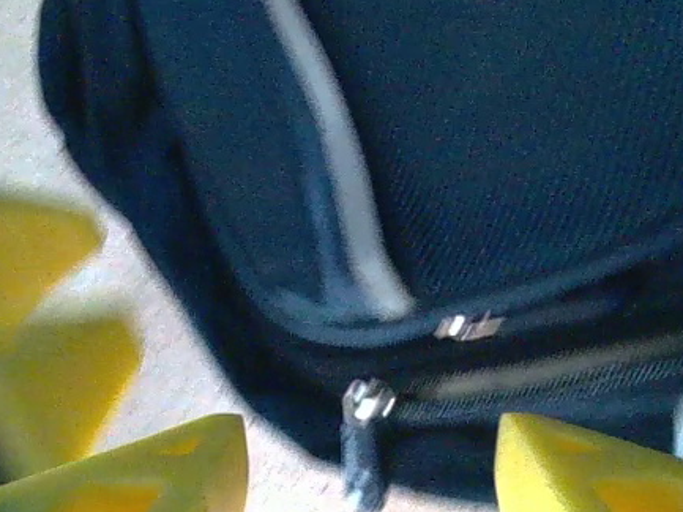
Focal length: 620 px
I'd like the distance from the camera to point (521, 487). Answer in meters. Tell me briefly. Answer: From where the picture was taken, point (521, 487) is about 0.081 m away.
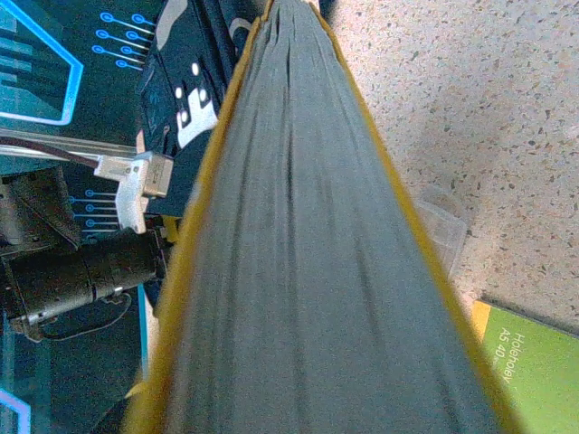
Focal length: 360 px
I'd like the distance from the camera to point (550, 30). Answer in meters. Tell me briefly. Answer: From where the picture was taken, point (550, 30) is about 0.182 m away.
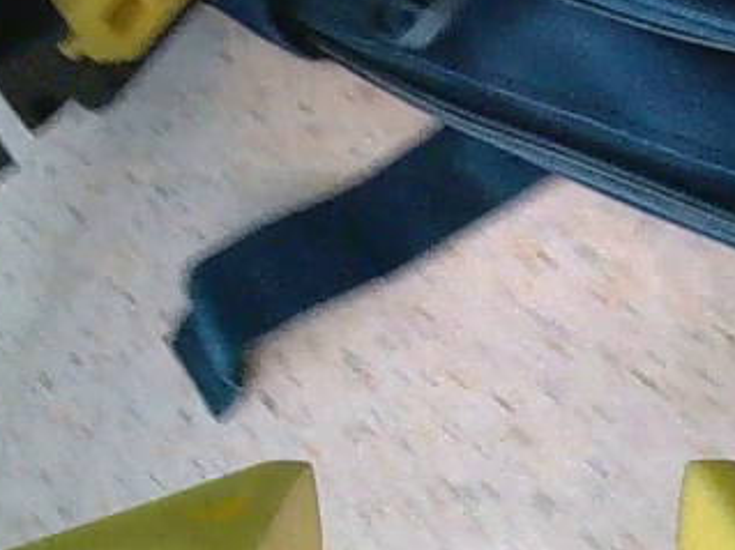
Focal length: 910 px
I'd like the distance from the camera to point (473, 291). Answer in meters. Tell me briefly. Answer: From where the picture was taken, point (473, 291) is about 0.196 m away.
